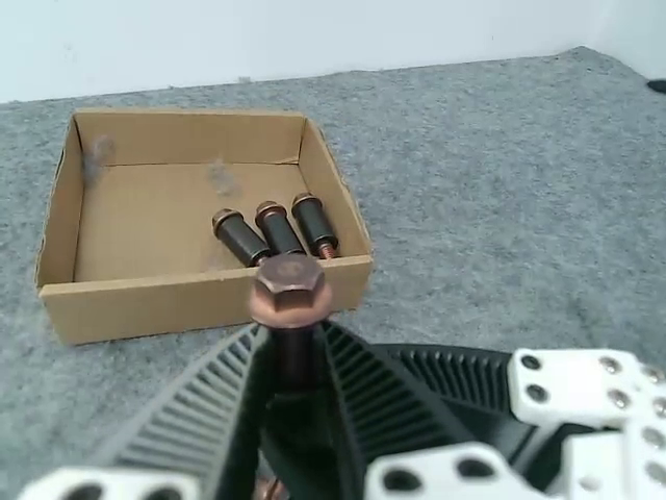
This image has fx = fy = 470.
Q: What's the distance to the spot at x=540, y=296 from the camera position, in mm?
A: 321 millimeters
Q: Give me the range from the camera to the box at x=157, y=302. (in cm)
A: 24.8 centimeters
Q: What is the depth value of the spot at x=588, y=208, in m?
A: 0.400 meters
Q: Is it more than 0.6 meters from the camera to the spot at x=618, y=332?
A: no
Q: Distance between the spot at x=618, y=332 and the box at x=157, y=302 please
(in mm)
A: 287 millimeters
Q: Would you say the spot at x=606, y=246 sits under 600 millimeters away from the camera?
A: yes
